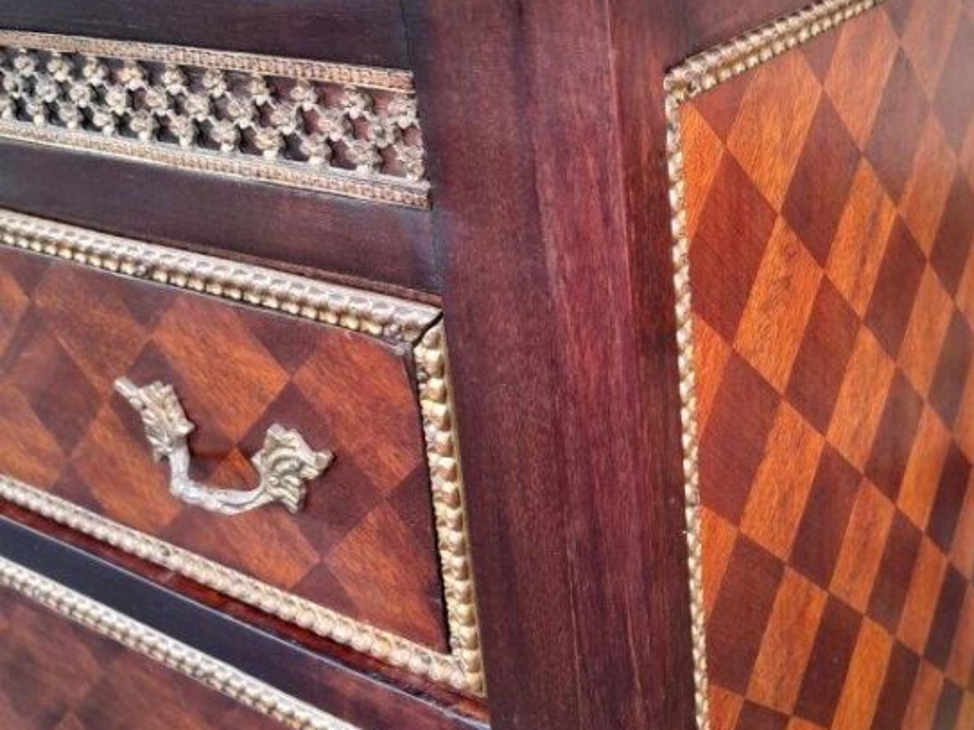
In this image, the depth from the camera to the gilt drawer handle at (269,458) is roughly 95 centimeters.
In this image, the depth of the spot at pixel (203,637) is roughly 104 centimeters.
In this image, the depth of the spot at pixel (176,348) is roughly 97 centimeters.
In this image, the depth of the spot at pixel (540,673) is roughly 91 centimeters.
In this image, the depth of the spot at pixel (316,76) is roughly 87 centimeters.
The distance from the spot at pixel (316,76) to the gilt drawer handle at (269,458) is 21 centimeters.
